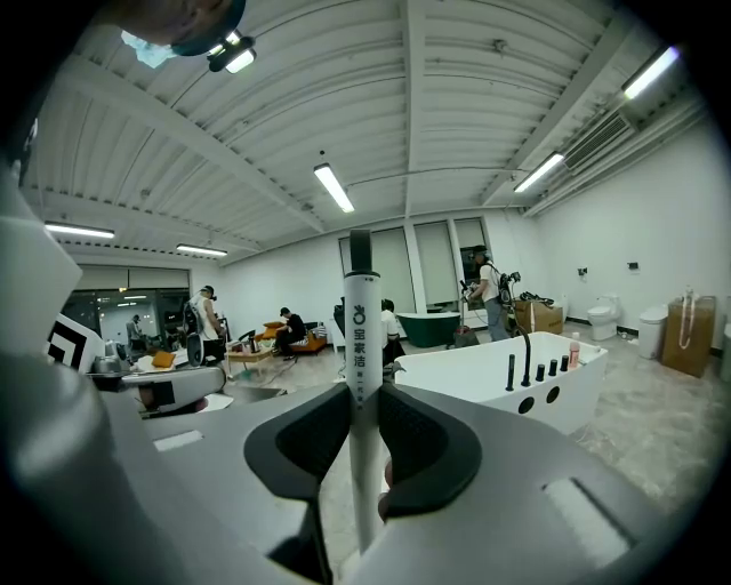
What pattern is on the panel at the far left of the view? Black and white nested squares
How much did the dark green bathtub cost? Can't tell from the photo
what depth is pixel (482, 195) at The estimated depth of pixel (482, 195) from the camera is 279 centimeters.
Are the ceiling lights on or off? On
